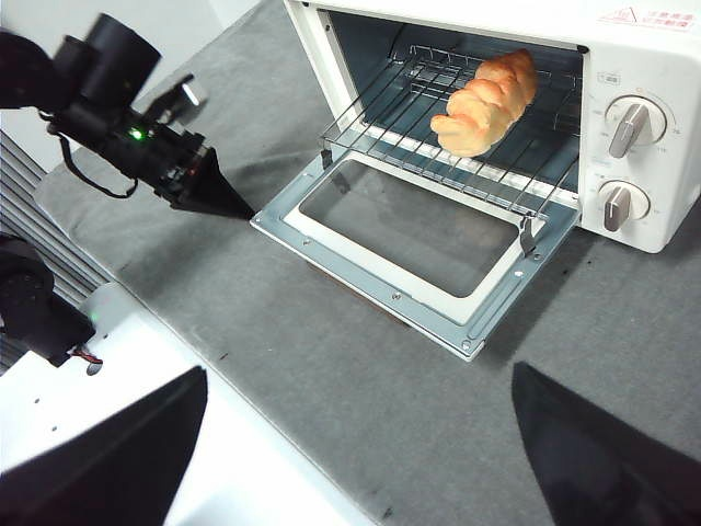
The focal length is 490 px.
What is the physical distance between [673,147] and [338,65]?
0.32 metres

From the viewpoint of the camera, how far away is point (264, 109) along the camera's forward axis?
0.74 m

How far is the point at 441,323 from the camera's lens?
40.0cm

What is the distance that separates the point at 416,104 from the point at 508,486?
0.43 m

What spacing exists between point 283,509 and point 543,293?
280mm

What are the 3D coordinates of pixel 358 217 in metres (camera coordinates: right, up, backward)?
(-0.001, 0.049, -0.552)

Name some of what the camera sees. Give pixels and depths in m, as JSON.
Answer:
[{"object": "braided loaf", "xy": [487, 99], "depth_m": 0.411}, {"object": "door", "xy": [372, 279], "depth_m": 0.447}]

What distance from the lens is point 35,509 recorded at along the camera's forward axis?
6.7cm

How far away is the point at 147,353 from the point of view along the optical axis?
0.53m

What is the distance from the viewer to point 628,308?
398 mm

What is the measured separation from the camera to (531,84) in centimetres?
43.6

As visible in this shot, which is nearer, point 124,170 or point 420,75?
point 124,170

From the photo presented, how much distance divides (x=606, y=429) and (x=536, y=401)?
1.9cm

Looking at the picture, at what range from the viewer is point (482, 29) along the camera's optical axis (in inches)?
13.30

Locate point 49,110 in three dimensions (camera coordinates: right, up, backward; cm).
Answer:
(-26.9, 13.2, -43.2)

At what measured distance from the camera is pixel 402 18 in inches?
14.90

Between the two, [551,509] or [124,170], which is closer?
[551,509]

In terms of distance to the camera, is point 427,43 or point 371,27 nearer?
point 371,27
